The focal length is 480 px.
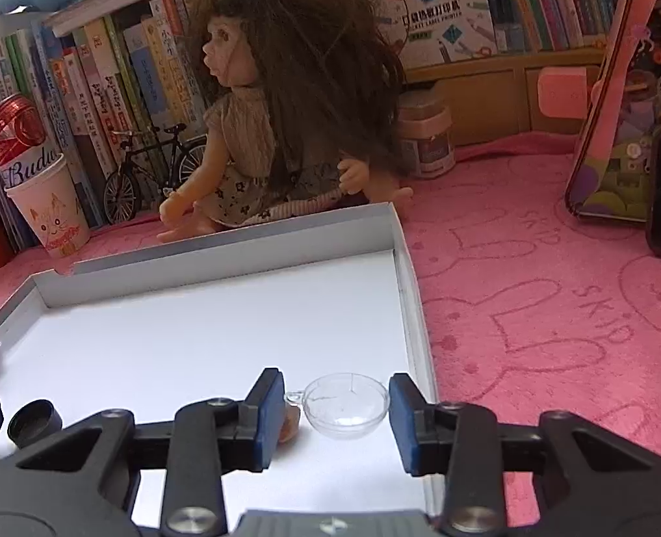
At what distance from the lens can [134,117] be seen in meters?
0.49

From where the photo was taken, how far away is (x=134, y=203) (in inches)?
19.51

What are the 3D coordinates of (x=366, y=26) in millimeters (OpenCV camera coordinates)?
(26, -178, 327)

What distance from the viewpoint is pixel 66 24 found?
1.396ft

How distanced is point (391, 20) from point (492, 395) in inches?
13.97

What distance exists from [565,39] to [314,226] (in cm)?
33.7

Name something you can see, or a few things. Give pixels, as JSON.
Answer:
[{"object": "small transparent cup", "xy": [346, 405]}]

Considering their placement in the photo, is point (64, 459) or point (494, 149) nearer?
point (64, 459)

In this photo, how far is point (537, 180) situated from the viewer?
372 mm

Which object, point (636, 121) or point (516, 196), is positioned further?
point (516, 196)

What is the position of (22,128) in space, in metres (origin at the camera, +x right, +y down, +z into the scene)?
(-0.310, -0.140, 0.402)

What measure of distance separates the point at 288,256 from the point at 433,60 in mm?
248

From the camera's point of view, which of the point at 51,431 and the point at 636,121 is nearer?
the point at 51,431

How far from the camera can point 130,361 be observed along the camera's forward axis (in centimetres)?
27.6

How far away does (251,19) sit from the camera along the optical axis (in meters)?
0.32

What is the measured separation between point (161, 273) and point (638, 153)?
0.34 m

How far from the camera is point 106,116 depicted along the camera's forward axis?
0.49 m

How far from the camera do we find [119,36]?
453 millimetres
